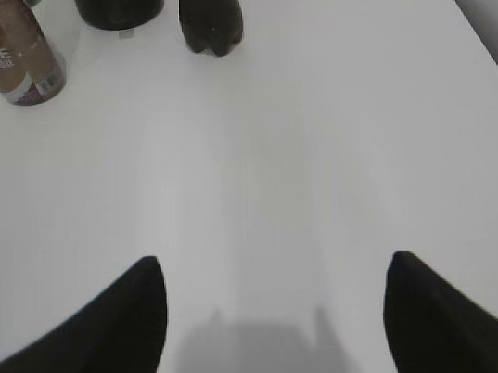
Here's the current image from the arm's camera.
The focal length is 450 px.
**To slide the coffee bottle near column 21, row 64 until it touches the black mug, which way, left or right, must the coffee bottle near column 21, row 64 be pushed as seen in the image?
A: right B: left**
A

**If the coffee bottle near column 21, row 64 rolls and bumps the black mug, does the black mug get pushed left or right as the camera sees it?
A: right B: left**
A

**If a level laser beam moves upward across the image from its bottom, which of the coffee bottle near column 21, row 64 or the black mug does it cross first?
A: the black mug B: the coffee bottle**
B

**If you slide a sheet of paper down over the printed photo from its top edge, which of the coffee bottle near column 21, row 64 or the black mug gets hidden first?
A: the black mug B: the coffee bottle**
A

